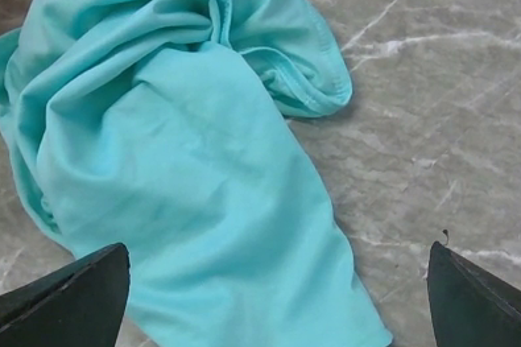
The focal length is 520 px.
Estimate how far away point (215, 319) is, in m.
0.330
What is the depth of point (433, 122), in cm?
39.6
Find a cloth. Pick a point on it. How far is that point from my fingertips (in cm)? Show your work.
Where the fingertips would meet: at (275, 258), depth ≈ 14.9 cm
Cloth: at (144, 83), depth ≈ 34.7 cm
Ahead = object depth - fingertip depth = 34.7 - 14.9 = 19.8 cm
Right of the fingertips ≈ -9.5 cm
Down from the fingertips ≈ -9.2 cm
Straight-line distance = √(ahead² + right² + down²) = √(19.8² + (-9.5)² + (-9.2)²) = 23.8 cm
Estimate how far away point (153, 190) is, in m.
0.328
